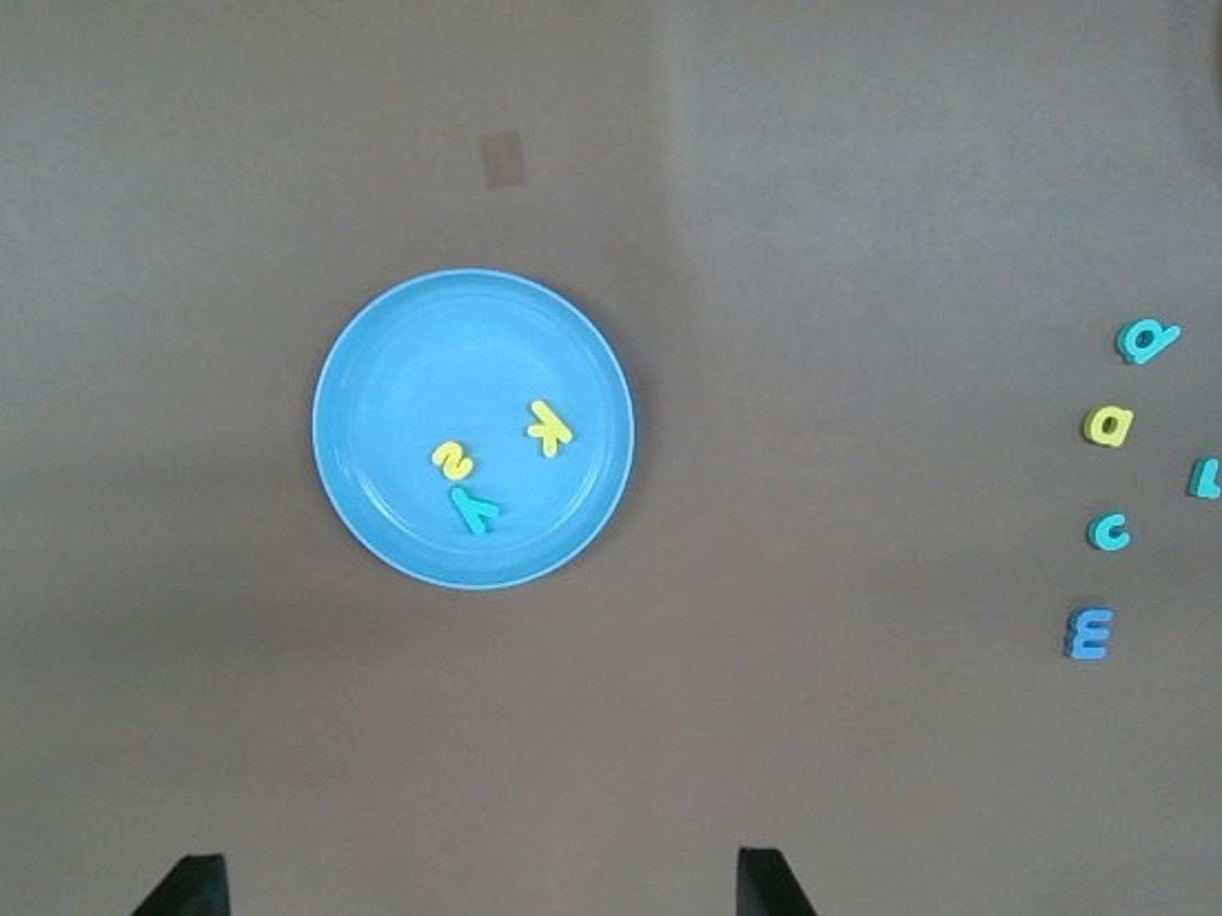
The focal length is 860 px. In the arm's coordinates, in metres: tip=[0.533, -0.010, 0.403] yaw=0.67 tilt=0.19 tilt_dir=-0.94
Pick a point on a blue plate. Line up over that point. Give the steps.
Blue plate: at (482, 364)
Going straight down, the gripper lands at: (528, 465)
Gap right in the image ~ -0.027 m
Gap up in the image ~ 0.065 m
Image right, in the arm's axes = (cos(yaw), sin(yaw)) = (cos(0.67), sin(0.67)) = (0.784, 0.621)
Image up, in the arm's axes = (-sin(yaw), cos(yaw)) = (-0.621, 0.784)
Move = gap right * image right + gap up * image up = -0.027 * (0.784, 0.621) + 0.065 * (-0.621, 0.784) = (-0.062, 0.034) m
Target = tip + move = (0.533, -0.010) + (-0.062, 0.034) = (0.471, 0.024) m
Distance to move = sqrt((-0.062)**2 + 0.034**2) = 0.071 m
Already lined up (within 0.02 m)? 0.071 >= 0.02, so no
